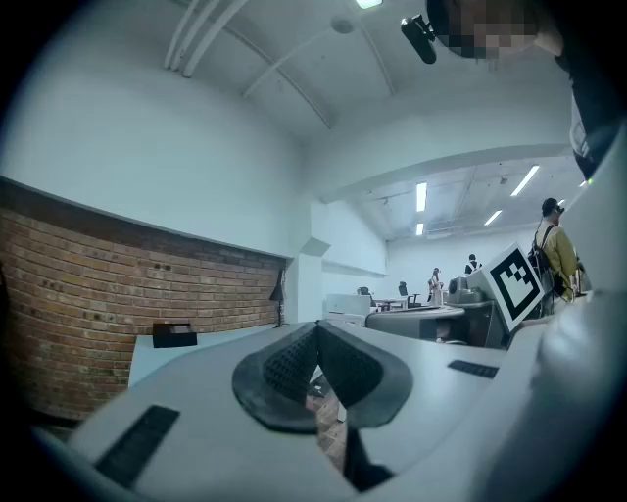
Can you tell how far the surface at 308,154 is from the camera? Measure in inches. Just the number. 73.1
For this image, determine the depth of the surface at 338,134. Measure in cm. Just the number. 162.0
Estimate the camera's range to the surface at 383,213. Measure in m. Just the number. 3.673
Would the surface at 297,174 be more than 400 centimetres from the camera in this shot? No
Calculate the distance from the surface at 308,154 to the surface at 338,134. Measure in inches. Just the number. 19.2
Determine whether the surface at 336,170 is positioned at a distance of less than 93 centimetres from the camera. No
